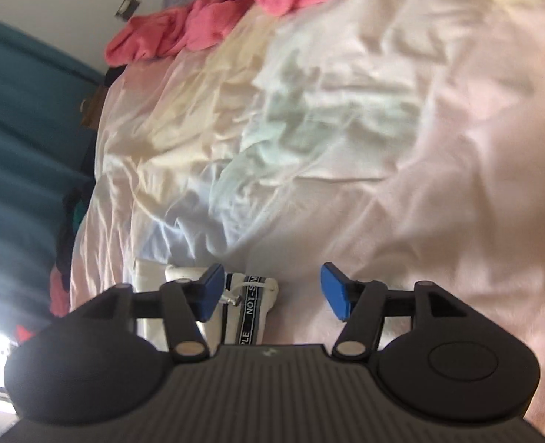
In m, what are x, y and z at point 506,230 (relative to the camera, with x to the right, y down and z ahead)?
(0.121, 0.007, 0.105)

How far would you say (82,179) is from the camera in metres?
1.447

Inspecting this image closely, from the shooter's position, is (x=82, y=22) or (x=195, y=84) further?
(x=82, y=22)

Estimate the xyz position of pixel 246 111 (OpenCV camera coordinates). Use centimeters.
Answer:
(-2.9, -12.3, 29.0)

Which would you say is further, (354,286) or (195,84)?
(195,84)

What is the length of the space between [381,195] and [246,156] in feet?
0.487

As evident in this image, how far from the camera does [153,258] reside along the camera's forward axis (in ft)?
1.105

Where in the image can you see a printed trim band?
[252, 308]

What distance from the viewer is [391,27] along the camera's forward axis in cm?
16.3

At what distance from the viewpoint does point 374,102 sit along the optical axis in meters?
0.176

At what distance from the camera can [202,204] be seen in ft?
0.979

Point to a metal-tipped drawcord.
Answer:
[233,298]

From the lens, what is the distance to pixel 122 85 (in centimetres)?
53.6

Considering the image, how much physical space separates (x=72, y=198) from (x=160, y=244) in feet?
4.399

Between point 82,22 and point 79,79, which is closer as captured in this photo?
point 82,22

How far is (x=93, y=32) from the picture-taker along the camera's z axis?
3.646ft

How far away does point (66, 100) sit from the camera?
134.4cm

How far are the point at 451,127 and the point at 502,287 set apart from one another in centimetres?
9.7

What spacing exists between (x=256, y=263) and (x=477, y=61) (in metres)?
0.223
